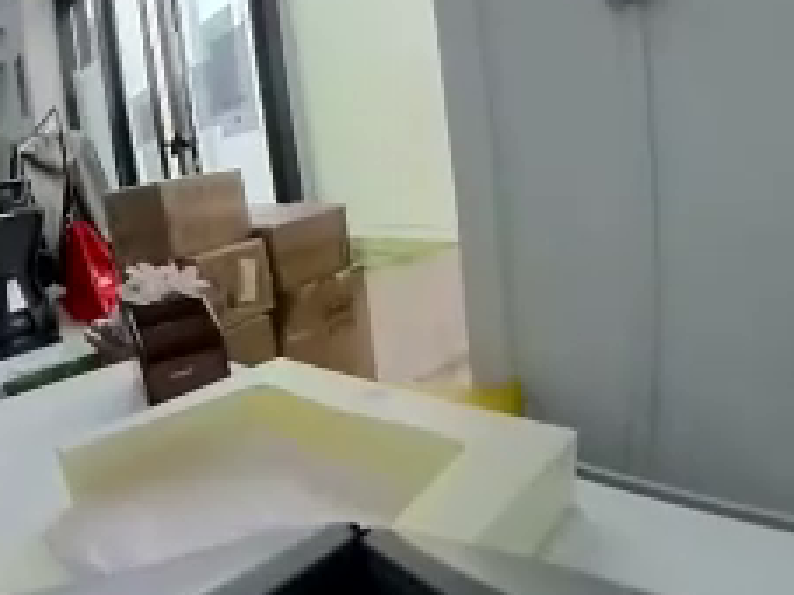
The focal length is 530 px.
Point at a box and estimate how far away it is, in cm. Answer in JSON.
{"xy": [180, 218], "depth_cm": 107.6}
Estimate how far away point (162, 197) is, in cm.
104.4
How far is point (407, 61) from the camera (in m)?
1.418
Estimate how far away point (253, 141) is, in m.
1.980
